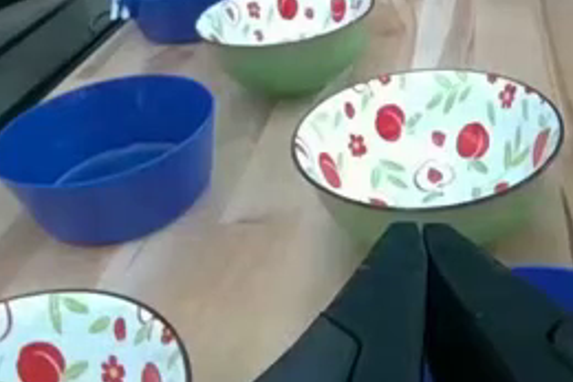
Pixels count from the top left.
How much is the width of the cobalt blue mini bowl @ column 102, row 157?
3.9 inches
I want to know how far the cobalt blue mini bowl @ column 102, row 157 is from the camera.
17.1 inches
